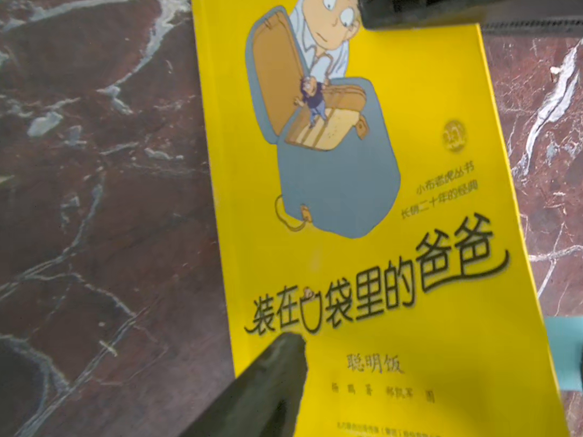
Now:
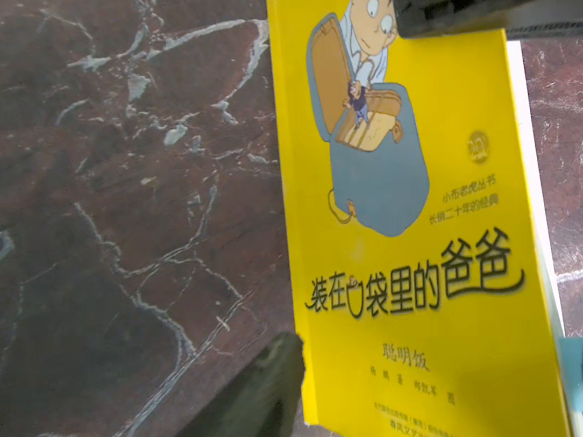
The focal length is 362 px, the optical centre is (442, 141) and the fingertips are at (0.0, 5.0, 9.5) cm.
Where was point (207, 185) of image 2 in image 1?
[89, 184]
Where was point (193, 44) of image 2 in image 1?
[72, 17]
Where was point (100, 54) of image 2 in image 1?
out of view
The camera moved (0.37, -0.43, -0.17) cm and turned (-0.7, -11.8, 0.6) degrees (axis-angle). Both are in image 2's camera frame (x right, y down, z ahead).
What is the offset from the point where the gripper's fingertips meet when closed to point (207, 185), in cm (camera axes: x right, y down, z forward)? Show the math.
Same point in image 1: (89, 184)
Lens distortion: small
With the camera's turn undone = (89, 184) rotated by (0.7, 11.8, -0.6) degrees = (212, 176)
Disparity in y = 176 − 185 = -9 px, too small to triangulate
Depth ≈ 19.5 cm
Right of the camera ≈ -12.7 cm
Down from the camera ≈ 2.2 cm
Offset = (right, down, depth) − fingertips = (-12.7, 2.2, 19.5) − (0.0, 5.0, 9.5) = (-12.7, -2.8, 10.0) cm
Between the fingers? no
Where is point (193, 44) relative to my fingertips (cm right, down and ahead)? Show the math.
Same point in image 1: (72, 17)
Lens distortion: small
With the camera's turn undone = (72, 17) rotated by (0.7, 11.8, -0.6) degrees = (197, 35)
Disparity in y = 35 − 44 = -9 px, too small to triangulate
Depth ≈ 20.2 cm
Right of the camera ≈ -13.9 cm
Down from the camera ≈ -5.1 cm
Offset = (right, down, depth) − fingertips = (-13.9, -5.1, 20.2) − (0.0, 5.0, 9.5) = (-13.9, -10.1, 10.7) cm
Between the fingers? no
